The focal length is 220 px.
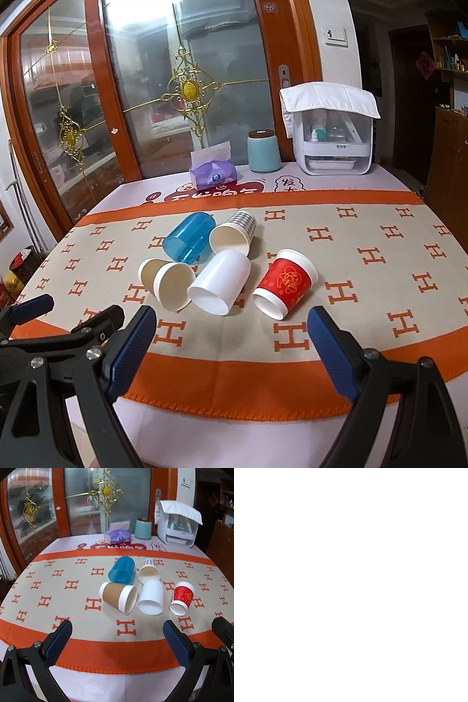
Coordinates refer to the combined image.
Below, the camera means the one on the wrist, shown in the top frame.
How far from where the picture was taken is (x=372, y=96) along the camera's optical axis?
47.4 centimetres

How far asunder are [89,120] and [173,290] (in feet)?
3.410

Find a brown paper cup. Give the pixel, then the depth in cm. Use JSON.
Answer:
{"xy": [168, 281], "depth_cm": 29.6}

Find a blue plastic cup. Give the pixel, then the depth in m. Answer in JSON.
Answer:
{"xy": [189, 238], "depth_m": 0.378}

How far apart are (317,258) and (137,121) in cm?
84.7

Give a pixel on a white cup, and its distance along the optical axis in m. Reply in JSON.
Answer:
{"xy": [222, 283], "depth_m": 0.285}

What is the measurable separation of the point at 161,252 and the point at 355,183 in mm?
573

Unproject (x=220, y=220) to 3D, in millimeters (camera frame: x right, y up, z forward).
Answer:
(-33, 30, 505)

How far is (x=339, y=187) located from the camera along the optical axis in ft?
1.866

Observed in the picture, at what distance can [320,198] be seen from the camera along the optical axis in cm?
52.8

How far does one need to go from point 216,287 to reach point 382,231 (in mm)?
363

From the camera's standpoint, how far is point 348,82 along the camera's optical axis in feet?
1.896

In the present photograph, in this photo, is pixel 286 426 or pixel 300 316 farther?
pixel 300 316

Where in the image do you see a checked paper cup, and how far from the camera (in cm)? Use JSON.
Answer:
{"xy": [234, 234], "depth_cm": 36.5}

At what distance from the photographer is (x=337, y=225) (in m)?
0.429

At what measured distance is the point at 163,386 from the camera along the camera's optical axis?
21.7cm

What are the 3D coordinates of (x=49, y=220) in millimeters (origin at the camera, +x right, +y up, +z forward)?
(-1205, 110, 1062)

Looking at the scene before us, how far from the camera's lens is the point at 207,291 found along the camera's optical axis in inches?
10.84

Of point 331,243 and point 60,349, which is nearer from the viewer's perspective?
point 60,349

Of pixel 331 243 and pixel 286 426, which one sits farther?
pixel 331 243

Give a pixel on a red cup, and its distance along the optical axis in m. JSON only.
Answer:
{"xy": [285, 284], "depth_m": 0.262}

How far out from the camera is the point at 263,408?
18.5 centimetres
